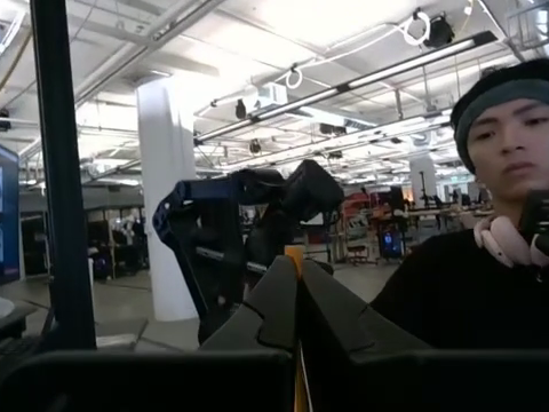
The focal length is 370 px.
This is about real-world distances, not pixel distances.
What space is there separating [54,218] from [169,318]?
369.5cm

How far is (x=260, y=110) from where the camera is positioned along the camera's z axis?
4738 mm

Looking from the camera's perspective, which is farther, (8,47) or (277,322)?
(8,47)

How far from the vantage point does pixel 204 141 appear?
17.204 ft

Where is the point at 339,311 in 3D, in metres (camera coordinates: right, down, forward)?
(0.013, 0.021, 0.073)

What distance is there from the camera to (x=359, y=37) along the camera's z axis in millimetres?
3922

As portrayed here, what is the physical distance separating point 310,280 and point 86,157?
559.3cm

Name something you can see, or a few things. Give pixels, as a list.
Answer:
- thin brush (300, 394)

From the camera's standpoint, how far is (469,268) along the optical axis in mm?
615

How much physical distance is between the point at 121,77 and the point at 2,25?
1.22 metres

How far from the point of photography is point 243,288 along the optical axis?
0.56 metres

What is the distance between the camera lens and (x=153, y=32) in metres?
3.43

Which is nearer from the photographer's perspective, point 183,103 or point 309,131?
point 183,103

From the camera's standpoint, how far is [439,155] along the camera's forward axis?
17.533 feet

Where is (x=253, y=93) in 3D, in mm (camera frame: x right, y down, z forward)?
(-273, -1423, 4684)

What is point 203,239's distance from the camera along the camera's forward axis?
0.61 meters

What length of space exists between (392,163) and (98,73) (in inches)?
157.29

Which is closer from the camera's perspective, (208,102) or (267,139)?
(208,102)
